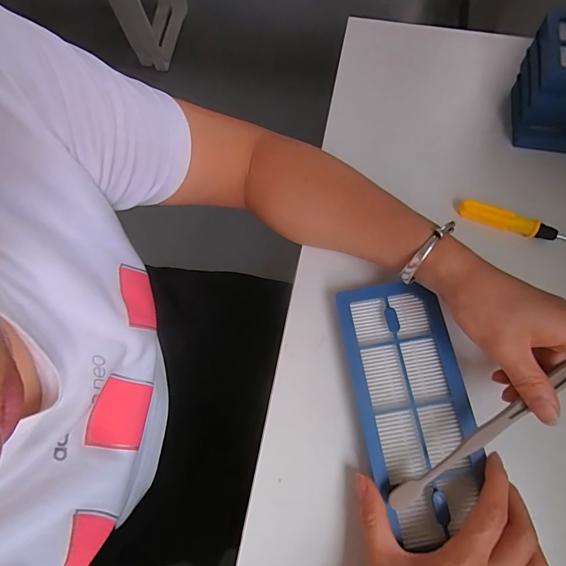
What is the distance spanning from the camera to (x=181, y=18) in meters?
1.507

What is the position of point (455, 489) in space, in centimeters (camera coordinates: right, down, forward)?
(12.9, 15.3, 25.3)

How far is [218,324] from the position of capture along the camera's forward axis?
52.4 centimetres

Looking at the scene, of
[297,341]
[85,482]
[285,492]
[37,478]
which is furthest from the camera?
[297,341]

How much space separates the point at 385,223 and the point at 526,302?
11.5cm

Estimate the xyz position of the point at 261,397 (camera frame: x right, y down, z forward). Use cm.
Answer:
(-2.7, 16.4, 50.9)

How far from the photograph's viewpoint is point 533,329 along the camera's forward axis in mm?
229

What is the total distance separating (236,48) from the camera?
1.677 m

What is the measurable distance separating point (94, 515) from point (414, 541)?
22.3 centimetres

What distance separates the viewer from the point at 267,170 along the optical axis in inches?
12.77

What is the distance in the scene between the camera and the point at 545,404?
0.227m

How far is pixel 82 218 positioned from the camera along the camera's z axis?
262mm

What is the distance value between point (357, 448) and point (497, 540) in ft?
0.350

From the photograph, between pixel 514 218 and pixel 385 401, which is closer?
pixel 385 401

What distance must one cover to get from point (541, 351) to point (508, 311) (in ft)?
0.164

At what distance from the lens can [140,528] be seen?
46.7 centimetres

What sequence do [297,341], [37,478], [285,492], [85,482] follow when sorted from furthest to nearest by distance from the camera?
[297,341], [285,492], [85,482], [37,478]

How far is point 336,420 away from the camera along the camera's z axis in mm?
295

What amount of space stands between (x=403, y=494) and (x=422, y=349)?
0.111m

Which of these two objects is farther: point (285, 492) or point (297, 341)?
point (297, 341)

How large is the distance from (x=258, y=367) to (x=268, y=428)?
0.217 meters

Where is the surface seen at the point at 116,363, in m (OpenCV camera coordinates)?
(-0.130, 0.065, 0.293)
